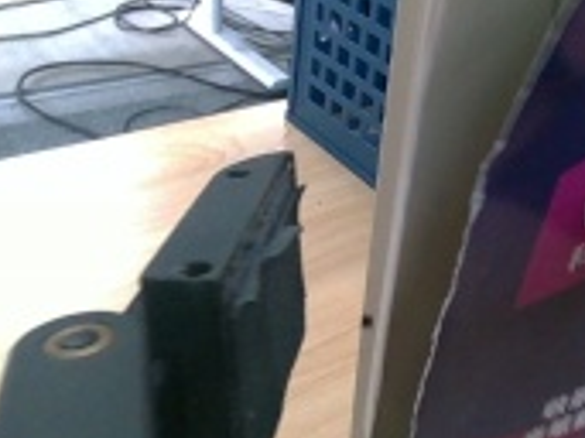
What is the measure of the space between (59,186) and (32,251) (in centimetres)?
5.8

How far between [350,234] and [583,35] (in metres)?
0.313

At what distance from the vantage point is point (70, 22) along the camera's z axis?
210.7cm

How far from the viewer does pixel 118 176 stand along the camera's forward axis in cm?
43.8

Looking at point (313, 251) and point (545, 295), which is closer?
point (545, 295)

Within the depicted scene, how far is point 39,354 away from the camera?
7.9cm

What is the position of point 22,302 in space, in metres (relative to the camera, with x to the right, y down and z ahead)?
(-0.115, 0.037, 0.350)

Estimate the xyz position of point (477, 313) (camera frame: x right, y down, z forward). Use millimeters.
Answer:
(28, 14, 111)

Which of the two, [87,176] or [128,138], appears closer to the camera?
[87,176]

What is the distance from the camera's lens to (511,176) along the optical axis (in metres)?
0.102

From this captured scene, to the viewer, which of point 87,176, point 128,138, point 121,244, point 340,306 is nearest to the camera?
point 340,306

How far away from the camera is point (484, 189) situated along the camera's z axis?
0.335 ft

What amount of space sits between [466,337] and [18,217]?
0.329 meters

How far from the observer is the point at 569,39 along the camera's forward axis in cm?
9.4

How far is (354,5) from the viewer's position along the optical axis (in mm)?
421

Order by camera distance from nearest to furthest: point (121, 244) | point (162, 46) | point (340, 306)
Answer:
point (340, 306) → point (121, 244) → point (162, 46)

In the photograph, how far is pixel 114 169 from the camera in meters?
0.442

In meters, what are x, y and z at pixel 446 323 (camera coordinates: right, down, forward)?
(0.024, 0.016, 0.111)

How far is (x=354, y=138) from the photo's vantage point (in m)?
0.451

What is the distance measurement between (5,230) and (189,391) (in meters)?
0.329

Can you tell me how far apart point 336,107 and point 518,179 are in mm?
367

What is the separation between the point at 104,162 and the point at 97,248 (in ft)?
0.263

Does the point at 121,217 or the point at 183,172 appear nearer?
the point at 121,217
